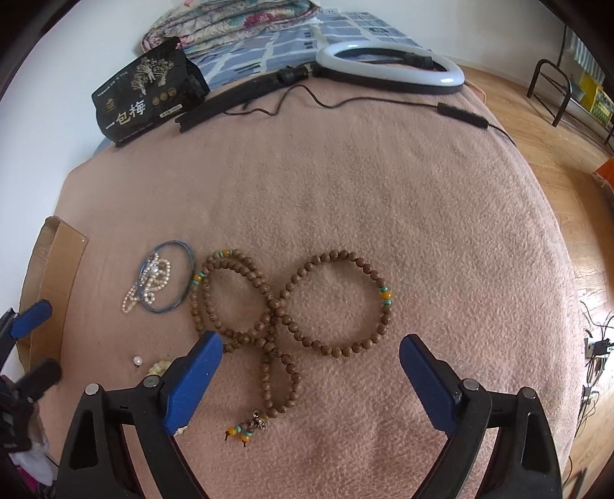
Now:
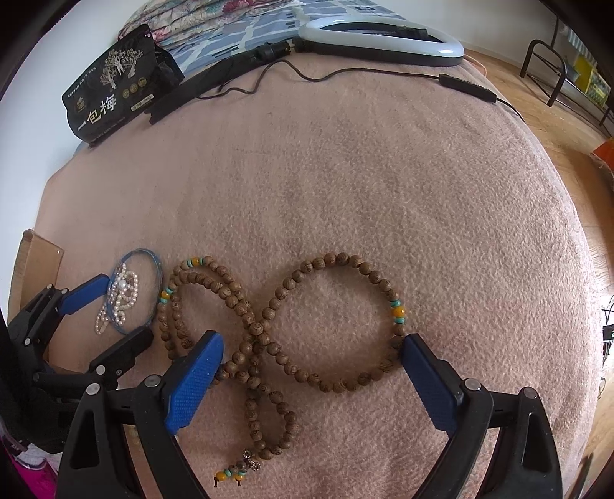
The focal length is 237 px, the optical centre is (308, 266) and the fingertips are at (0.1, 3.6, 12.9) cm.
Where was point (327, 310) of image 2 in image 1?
[330, 293]
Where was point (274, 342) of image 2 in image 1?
[287, 315]
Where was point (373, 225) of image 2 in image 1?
[369, 231]
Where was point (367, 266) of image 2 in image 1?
[362, 260]
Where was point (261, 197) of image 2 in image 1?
[282, 205]
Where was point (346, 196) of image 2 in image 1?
[349, 208]
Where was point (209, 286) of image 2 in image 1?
[239, 270]
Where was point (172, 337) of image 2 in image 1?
[201, 313]
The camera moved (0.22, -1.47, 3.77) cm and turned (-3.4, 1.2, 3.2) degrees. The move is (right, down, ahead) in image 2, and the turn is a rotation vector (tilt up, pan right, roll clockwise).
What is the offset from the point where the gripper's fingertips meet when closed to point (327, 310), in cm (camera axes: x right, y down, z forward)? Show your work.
In image 1: (330, 293)
Lens distortion: small
Corrected for the turn = (330, 293) rotated by (3.4, -1.2, -3.2) degrees = (326, 278)
Parallax in y = 278 - 310 = -32 px
Pixels from centre = 278 - 266 = 12 px
Depth = (focal length · move down - pixels from centre · move ahead) / parallax = (237 · (-1.47) - 12 · 3.77) / (-32) = (-348.39 - 45.24) / (-32) = -393.63 / (-32) = 12.3 cm
Right of the camera = (x - centre x) · depth / focal length = (327 - 308) · 12.3 / 237 = 1.0 cm
Down from the camera = (y - centre y) · depth / focal length = (310 - 266) · 12.3 / 237 = 2.3 cm
From the fingertips = (right, down, depth) - fingertips = (1.0, 2.3, 12.3) - (0.1, 3.6, 12.9) = (0.9, -1.3, -0.6) cm
Would the fingertips close on that exact spot? maybe
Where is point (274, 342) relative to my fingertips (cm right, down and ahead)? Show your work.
In image 1: (287, 315)
Lens distortion: too large to triangulate
Estimated depth ≈ 11.1 cm
Right of the camera ≈ -1.7 cm
Down from the camera ≈ 3.7 cm
From the fingertips = (right, down, depth) - fingertips = (-1.7, 3.7, 11.1) - (0.1, 3.6, 12.9) = (-1.8, 0.1, -1.8) cm
Would the fingertips close on that exact spot? yes
